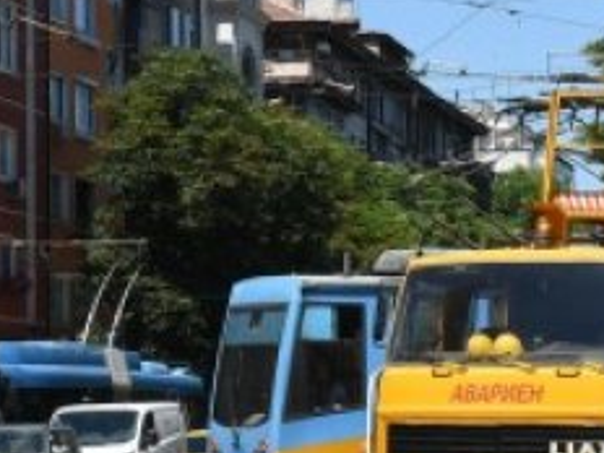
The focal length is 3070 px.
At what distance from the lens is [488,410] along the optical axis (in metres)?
19.6

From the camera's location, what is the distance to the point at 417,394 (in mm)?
19992

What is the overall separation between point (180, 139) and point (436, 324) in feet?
195

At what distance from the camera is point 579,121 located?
24025mm

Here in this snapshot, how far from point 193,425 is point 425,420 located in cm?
5122

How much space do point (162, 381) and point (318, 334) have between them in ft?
105

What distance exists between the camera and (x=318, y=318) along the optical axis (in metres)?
33.1

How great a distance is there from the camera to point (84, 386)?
59.7 m

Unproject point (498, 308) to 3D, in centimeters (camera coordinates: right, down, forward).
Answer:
(128, 53, 2000)

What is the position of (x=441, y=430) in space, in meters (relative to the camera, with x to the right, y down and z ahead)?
(0.89, 1.31, 19.76)

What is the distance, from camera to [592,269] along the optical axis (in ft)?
65.3

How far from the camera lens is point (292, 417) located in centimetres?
3271

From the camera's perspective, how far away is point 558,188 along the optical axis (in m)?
22.0

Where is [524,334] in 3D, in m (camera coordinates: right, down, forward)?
(1.44, 0.70, 19.86)

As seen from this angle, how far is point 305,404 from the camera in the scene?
107ft
